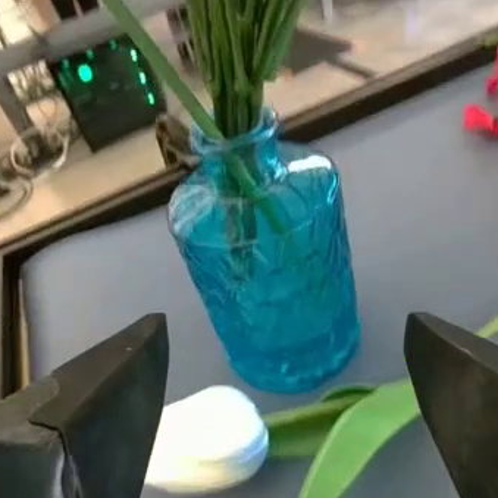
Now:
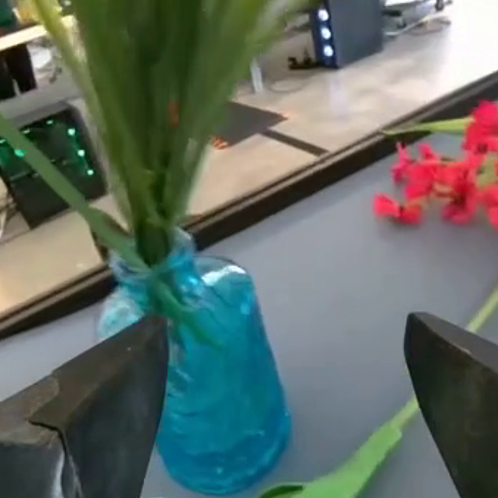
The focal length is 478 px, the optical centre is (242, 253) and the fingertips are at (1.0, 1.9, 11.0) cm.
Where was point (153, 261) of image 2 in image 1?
[233, 133]
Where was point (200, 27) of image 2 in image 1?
out of view
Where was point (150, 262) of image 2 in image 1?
[229, 134]
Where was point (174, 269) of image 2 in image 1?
[255, 143]
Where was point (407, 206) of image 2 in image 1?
out of view
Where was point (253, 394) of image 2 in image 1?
[330, 290]
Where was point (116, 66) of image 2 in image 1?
out of view
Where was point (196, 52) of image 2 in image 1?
out of view
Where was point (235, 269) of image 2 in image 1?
[318, 160]
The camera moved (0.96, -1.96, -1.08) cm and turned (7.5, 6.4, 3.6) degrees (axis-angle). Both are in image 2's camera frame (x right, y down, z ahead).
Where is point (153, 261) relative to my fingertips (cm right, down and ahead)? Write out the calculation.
Same point in image 1: (233, 133)
Lens distortion: small
Without the rotation = (233, 133) rotated by (-7.5, -6.4, -3.6) degrees = (175, 199)
Parallax in y = 199 - 261 = -62 px
Pixels from centre = 199 - 253 = -54 px
Depth = (focal length × move down - pixels from centre × move ahead) / parallax = (478 × (-1.96) - (-54) × (-1.08)) / (-62) = (-936.88 - 58.32) / (-62) = -995.2 / (-62) = 16.1 cm
Right of the camera = (x - centre x) × depth / focal length = (153 - 242) × 16.1 / 478 = -3.0 cm
Down from the camera = (y - centre y) × depth / focal length = (261 - 253) × 16.1 / 478 = 0.3 cm
From the fingertips = (right, down, depth) - fingertips = (-3.0, 0.3, 16.1) - (1.0, 1.9, 11.0) = (-4.0, -1.6, 5.1) cm
Between the fingers? no
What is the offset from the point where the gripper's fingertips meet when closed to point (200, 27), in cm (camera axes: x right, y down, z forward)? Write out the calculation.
Same point in image 1: out of view, so can't triangulate
Estimated depth ≈ 11.1 cm
Right of the camera = (x - centre x) × depth / focal length = (200 - 242) × 11.1 / 478 = -1.0 cm
Down from the camera = (y - centre y) × depth / focal length = (27 - 253) × 11.1 / 478 = -5.2 cm
From the fingertips = (right, down, depth) - fingertips = (-1.0, -5.2, 11.1) - (1.0, 1.9, 11.0) = (-2.0, -7.1, 0.1) cm
Between the fingers? no
